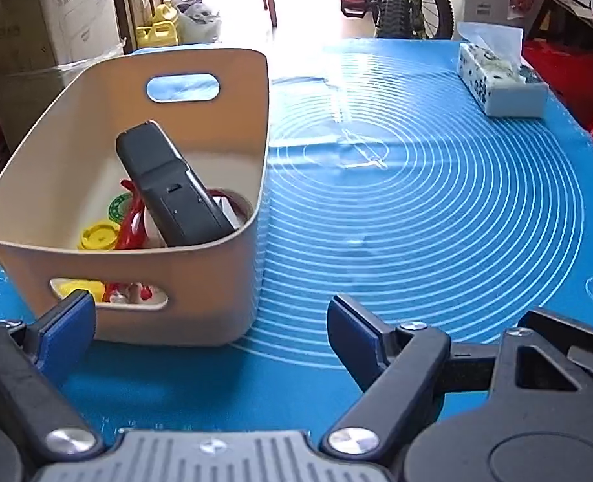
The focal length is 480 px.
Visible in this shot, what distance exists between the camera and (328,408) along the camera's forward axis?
315 millimetres

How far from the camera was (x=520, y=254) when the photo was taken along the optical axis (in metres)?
0.411

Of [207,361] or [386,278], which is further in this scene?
[386,278]

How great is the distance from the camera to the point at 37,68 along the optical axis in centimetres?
96.7

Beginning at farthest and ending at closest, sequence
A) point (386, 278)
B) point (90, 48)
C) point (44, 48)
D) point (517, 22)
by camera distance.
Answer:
point (517, 22)
point (90, 48)
point (44, 48)
point (386, 278)

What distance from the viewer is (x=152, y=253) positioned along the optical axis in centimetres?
26.0

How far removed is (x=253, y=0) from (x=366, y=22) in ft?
2.066

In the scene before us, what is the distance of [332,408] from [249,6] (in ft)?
7.579

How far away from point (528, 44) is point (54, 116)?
1284mm

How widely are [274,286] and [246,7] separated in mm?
2200

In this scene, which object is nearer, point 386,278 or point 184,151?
point 386,278

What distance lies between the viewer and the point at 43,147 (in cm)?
37.6

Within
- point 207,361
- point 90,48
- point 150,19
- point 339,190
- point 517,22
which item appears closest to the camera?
point 207,361

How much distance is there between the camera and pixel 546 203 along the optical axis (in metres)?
0.459

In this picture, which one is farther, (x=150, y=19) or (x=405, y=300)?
(x=150, y=19)

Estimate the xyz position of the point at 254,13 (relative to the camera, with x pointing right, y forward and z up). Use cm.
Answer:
(-18.1, 217.3, 110.6)

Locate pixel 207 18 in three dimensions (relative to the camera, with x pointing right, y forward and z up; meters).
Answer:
(-0.346, 1.801, 0.905)

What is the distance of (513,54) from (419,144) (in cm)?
17.9

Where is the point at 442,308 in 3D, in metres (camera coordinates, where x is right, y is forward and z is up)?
(0.117, 0.373, -0.055)

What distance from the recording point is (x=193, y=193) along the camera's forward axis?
35.8 cm

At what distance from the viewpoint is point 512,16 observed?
4.457ft

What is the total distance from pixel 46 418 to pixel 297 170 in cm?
46.0

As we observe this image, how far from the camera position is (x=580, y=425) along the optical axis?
0.203ft
